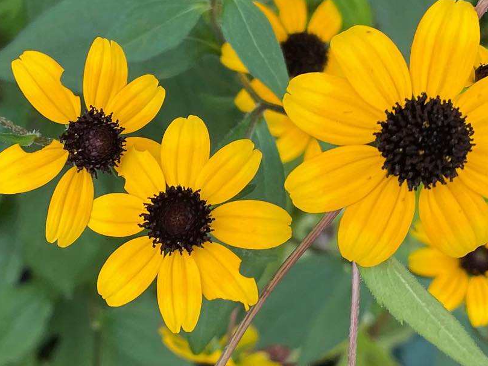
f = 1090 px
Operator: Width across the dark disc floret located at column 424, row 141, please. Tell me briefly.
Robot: About 0.6 inches.
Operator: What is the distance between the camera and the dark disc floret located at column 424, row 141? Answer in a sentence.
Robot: It's 6.4 inches away.
